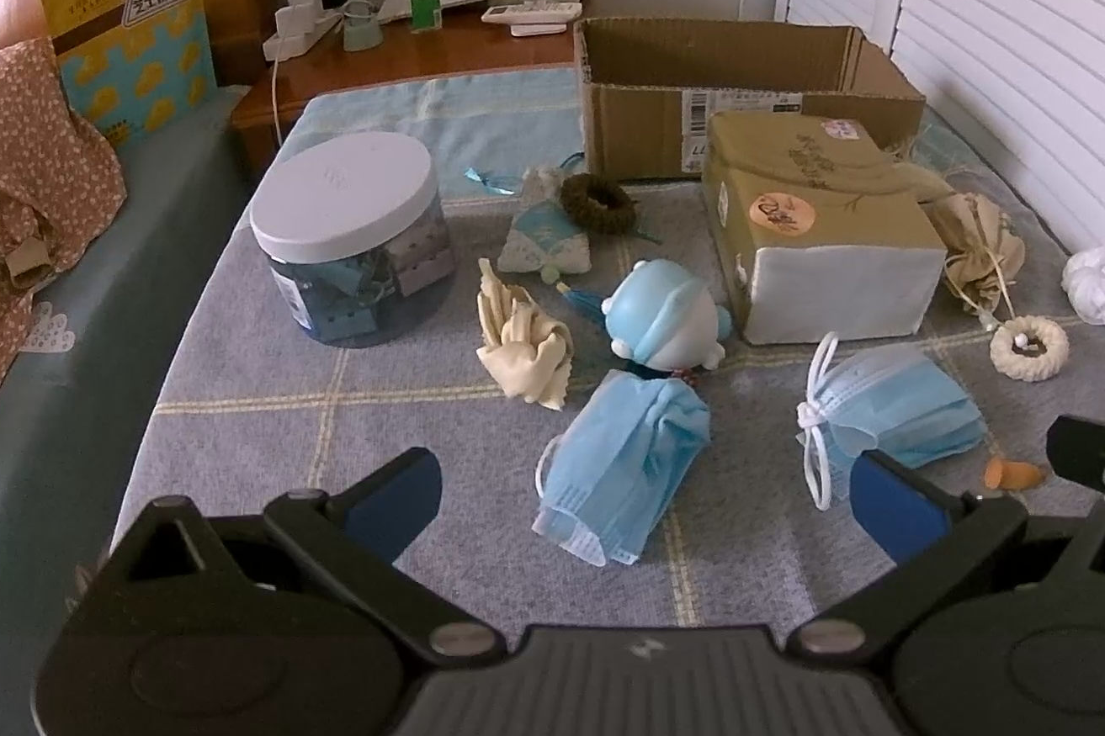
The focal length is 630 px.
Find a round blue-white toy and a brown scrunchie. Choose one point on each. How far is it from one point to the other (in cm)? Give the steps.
Round blue-white toy: at (667, 320), depth ≈ 25.7 cm
Brown scrunchie: at (599, 204), depth ≈ 36.1 cm
Gap across the image ≈ 7.4 cm
Depth gap = 36.1 - 25.7 = 10.4 cm
Total distance = √(gap across the image² + depth gap²) = √(7.4² + 10.4²) = 12.8 cm
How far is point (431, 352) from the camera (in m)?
0.291
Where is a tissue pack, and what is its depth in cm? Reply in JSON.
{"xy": [822, 238], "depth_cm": 26.5}
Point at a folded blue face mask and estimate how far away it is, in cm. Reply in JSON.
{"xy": [897, 414], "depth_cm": 22.6}
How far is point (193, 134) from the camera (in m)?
0.630
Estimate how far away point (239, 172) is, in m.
0.681
